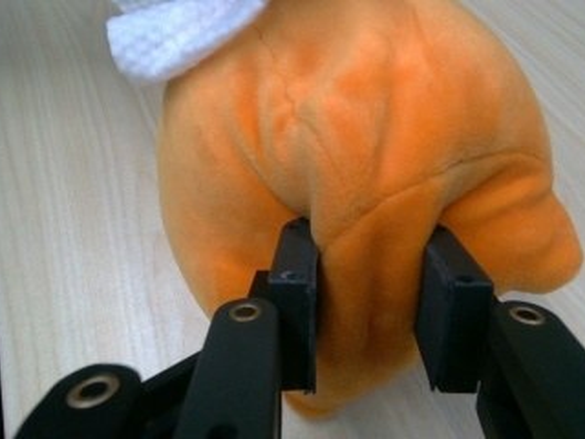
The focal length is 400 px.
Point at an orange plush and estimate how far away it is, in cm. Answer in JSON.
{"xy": [353, 121], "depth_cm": 8.5}
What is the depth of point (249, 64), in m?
0.09
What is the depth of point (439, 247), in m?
0.08
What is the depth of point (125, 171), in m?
0.20
